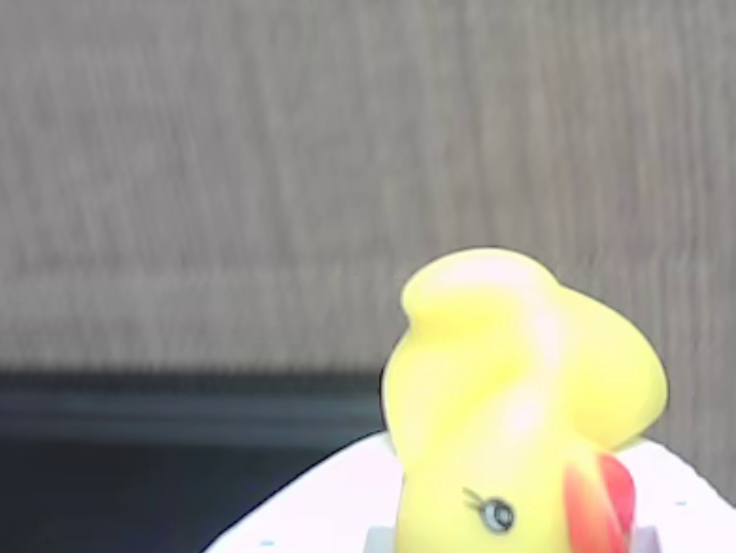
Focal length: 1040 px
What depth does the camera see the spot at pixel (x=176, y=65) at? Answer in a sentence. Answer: It's roughly 13.0cm from the lens.
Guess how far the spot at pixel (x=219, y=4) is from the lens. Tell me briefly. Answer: Maybe 12.6cm.
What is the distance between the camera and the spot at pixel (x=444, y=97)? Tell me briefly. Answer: About 12.7cm.
